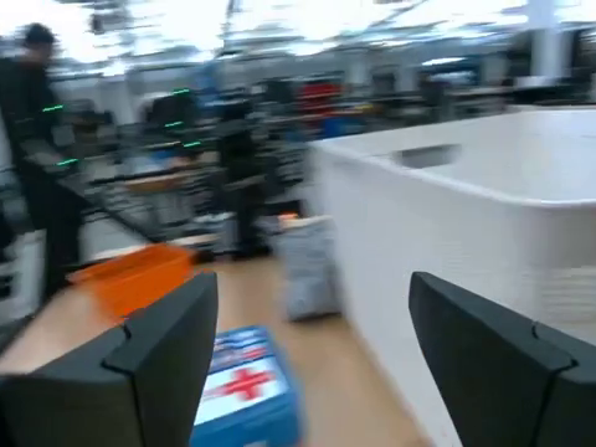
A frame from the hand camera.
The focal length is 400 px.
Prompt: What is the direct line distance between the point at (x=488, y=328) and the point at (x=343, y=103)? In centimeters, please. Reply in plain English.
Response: A straight line from the point at (x=488, y=328) to the point at (x=343, y=103) would be 476.4 centimeters long.

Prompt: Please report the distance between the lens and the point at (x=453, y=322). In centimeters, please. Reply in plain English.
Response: Relative to the camera, the point at (x=453, y=322) sits at a depth of 8.6 centimeters.

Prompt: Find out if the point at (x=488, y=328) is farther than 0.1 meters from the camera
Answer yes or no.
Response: no

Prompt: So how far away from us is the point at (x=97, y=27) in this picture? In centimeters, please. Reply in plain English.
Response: The z-distance from the camera to the point at (x=97, y=27) is 399.8 centimeters.

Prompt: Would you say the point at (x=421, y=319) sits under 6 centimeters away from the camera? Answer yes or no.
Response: no

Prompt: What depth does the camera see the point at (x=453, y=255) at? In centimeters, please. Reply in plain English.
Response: From the viewpoint of this photo, the point at (x=453, y=255) is 21.4 centimeters away.

